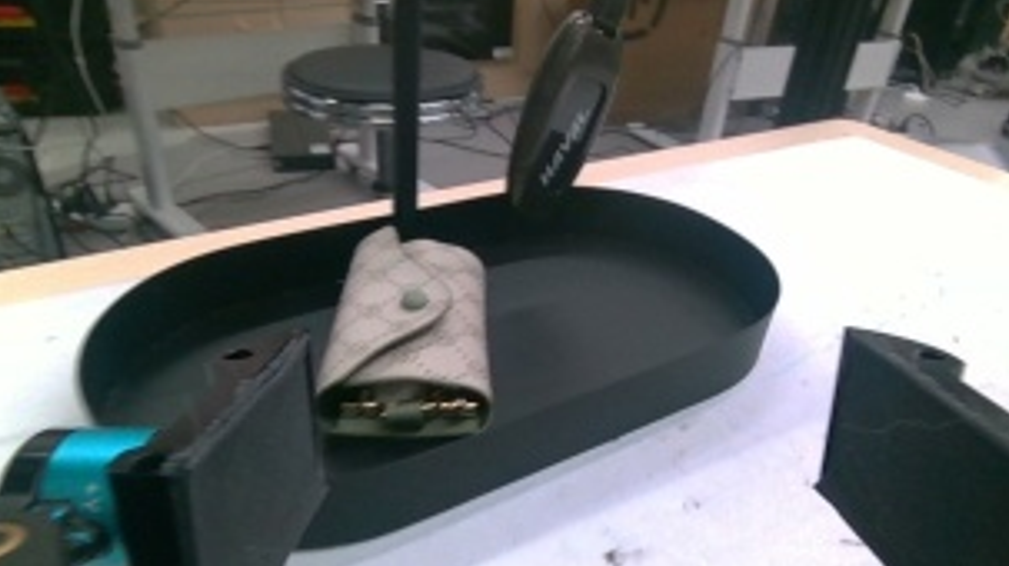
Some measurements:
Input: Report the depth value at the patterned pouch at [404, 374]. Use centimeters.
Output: 25
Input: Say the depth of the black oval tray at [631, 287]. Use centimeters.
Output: 37
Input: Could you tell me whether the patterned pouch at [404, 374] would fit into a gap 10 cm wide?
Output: yes
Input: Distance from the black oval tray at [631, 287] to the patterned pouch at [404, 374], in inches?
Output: 6
